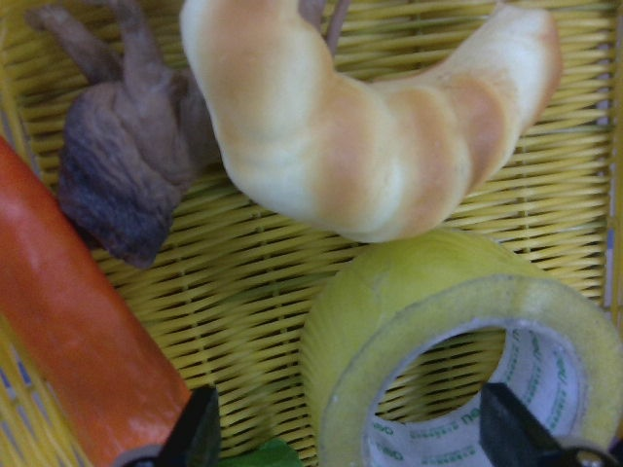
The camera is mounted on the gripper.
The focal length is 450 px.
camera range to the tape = 0.142 m
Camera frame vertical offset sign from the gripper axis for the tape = up
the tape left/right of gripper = right
